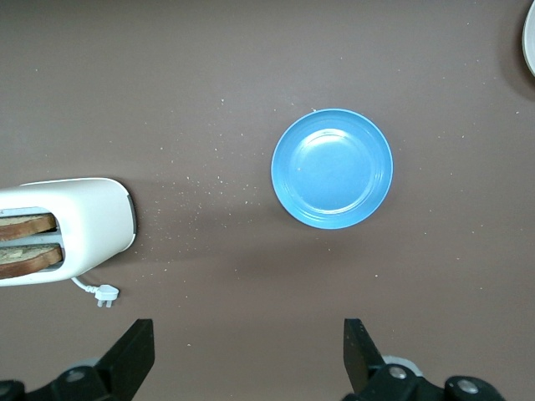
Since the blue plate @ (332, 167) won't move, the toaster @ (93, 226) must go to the right in the image to meet it.
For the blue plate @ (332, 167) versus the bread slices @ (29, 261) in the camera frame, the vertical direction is up.
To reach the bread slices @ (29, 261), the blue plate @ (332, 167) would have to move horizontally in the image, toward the left.
